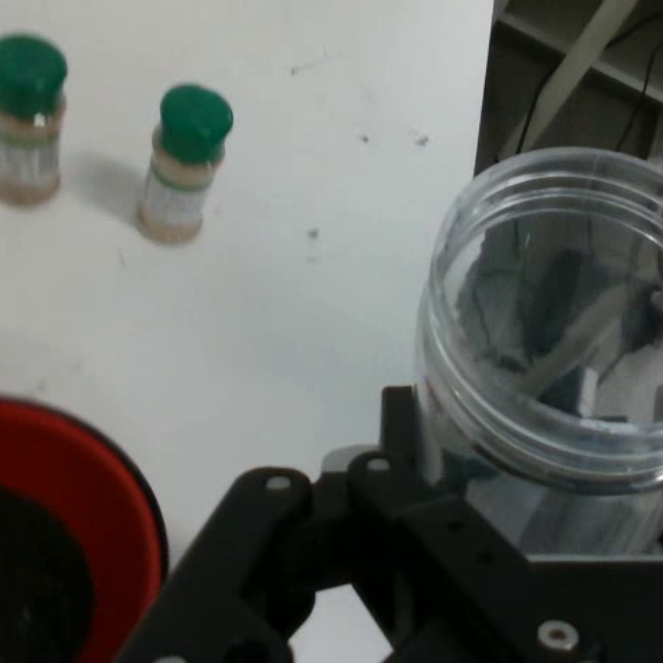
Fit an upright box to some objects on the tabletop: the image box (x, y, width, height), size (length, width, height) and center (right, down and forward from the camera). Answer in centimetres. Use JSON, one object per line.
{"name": "green-capped spice bottle", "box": [138, 84, 95, 159], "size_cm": [3.4, 3.2, 10.2], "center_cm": [-8.1, -8.5, 46.8]}

